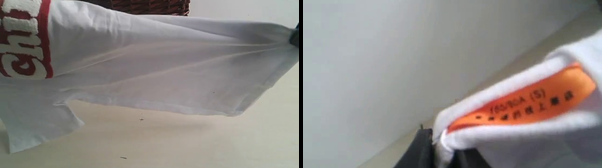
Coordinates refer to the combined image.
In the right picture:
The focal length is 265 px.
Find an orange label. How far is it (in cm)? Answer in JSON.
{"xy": [523, 104], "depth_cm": 9.9}
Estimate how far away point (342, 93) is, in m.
0.645
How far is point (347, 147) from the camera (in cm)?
76.2
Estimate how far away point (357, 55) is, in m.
0.586
